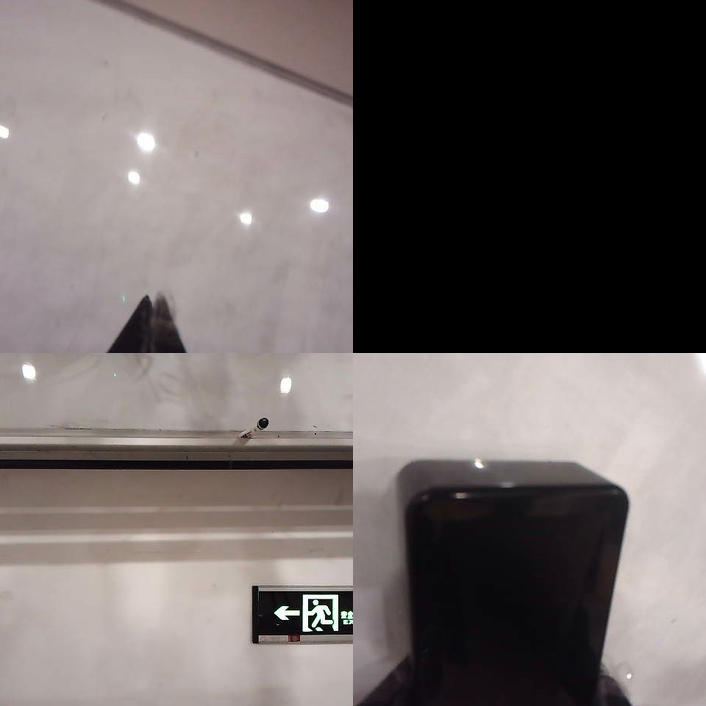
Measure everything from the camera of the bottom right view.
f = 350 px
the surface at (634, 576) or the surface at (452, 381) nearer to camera surface at (452, 381)
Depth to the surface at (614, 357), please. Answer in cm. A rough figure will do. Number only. 9
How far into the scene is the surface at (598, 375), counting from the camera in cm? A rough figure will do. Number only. 9
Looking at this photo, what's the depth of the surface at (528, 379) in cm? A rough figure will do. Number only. 9
